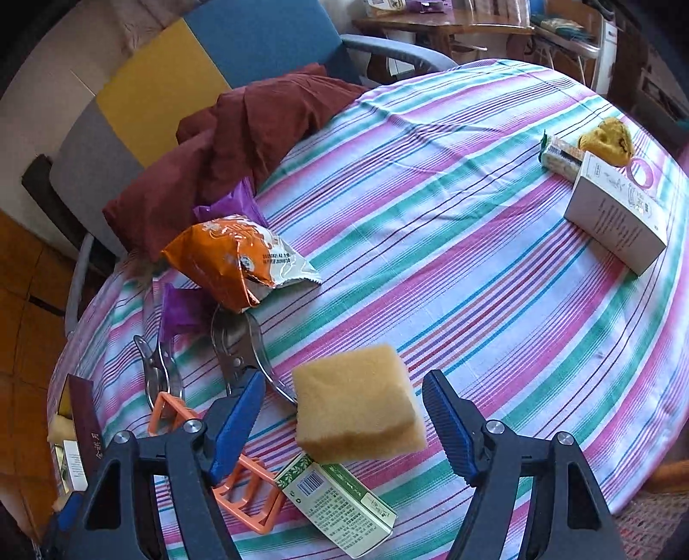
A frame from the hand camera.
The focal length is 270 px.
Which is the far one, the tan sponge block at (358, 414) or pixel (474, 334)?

Pixel (474, 334).

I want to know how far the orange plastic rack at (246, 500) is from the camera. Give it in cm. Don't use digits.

Fifteen centimetres.

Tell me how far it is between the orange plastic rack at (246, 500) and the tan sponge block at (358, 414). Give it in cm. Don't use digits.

Thirteen centimetres.

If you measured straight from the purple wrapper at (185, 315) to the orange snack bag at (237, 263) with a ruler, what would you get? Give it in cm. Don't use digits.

Nine centimetres.

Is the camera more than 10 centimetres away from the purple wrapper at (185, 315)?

Yes.

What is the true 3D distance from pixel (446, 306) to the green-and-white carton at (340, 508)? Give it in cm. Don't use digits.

Fourteen centimetres.

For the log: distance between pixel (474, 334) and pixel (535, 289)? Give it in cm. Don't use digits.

Six centimetres.

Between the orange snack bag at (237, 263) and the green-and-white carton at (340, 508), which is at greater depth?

The orange snack bag.

